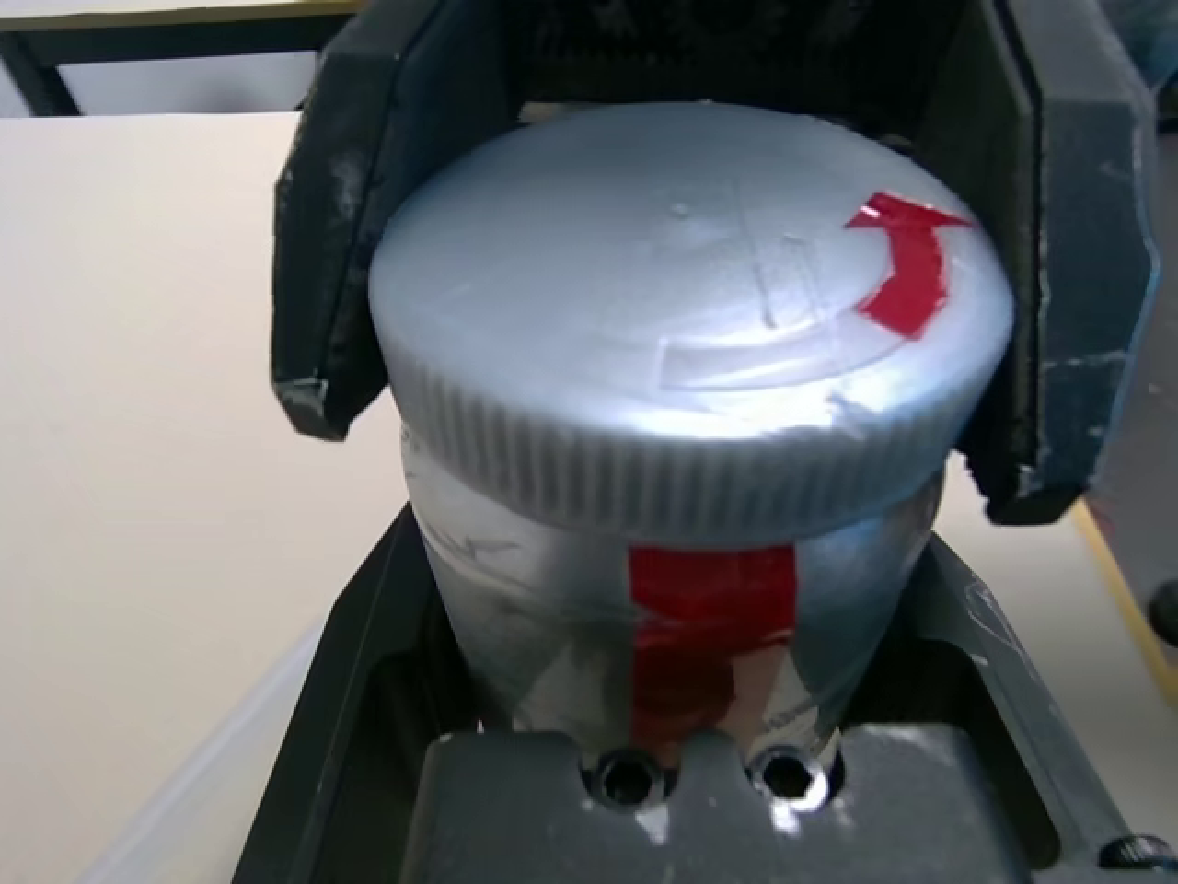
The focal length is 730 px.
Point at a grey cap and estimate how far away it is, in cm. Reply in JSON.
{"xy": [672, 323], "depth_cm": 6.3}
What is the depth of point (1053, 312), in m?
0.064
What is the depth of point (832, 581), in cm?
7.0
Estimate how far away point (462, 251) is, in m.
0.071
